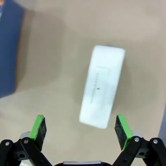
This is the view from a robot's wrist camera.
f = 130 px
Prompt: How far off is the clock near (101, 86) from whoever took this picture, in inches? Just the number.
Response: 7.2

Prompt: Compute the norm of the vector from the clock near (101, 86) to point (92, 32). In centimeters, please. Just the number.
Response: 13.8

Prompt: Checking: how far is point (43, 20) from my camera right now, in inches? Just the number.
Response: 11.2

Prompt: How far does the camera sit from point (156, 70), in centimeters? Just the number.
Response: 23.2

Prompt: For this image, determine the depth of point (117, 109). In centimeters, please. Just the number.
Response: 25.6

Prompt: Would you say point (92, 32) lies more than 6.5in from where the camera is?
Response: Yes

